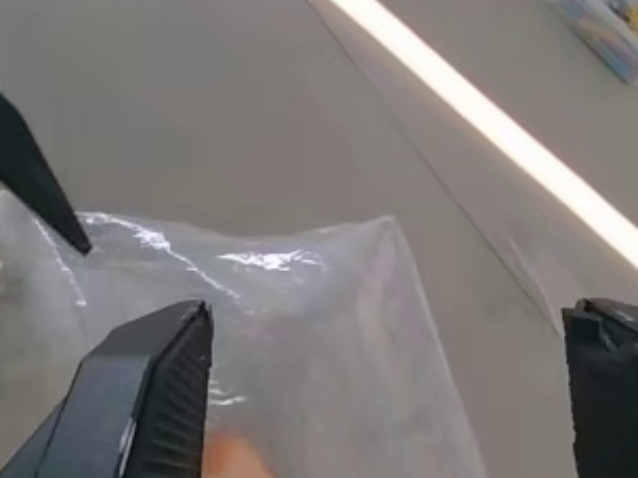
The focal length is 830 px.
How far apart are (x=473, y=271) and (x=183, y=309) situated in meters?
0.251

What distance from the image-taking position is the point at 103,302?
24.8 centimetres

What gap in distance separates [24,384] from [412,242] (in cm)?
16.2

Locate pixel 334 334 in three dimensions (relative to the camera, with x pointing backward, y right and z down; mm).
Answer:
(-282, 5, 33)

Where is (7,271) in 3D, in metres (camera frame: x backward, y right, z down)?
(-0.240, -0.092, 0.010)

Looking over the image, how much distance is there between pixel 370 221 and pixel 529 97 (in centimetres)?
15.5

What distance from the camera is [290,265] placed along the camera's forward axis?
29.2 cm

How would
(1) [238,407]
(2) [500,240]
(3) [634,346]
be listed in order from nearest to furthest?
1. (3) [634,346]
2. (1) [238,407]
3. (2) [500,240]

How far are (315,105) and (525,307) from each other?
0.123 metres

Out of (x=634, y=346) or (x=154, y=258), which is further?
(x=154, y=258)

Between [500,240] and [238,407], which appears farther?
[500,240]

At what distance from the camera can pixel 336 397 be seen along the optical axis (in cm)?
26.7

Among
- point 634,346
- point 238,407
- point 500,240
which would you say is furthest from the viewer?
point 500,240

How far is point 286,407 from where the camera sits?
257 mm

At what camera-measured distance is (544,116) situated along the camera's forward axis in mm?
430

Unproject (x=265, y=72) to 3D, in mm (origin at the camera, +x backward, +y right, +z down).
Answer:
(-357, -23, -72)

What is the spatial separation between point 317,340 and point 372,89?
150mm

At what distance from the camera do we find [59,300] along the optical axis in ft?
0.795

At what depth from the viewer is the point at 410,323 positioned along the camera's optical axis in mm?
300

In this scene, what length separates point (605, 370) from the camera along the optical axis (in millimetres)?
86

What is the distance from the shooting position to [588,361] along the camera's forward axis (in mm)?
91

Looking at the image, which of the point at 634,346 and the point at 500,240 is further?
the point at 500,240

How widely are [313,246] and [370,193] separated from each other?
0.152 feet
